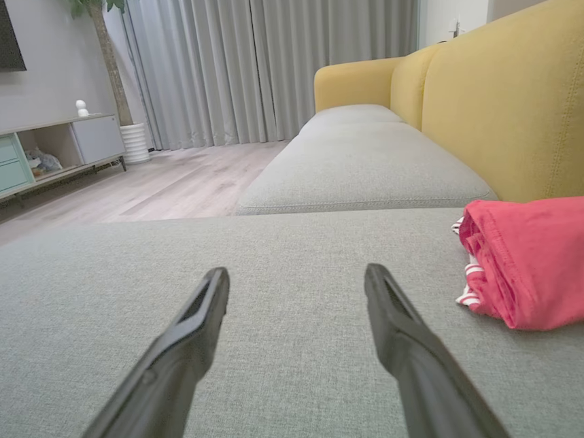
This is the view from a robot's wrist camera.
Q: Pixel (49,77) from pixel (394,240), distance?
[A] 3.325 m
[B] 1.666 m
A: [A] 3.325 m
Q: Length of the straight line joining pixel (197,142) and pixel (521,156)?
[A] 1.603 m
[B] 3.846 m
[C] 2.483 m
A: [B] 3.846 m
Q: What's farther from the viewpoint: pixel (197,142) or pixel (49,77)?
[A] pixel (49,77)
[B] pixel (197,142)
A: [B] pixel (197,142)
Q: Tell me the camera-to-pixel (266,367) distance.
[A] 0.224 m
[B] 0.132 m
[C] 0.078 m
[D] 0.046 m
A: [A] 0.224 m
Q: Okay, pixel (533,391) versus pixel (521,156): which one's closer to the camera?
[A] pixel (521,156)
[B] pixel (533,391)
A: [B] pixel (533,391)
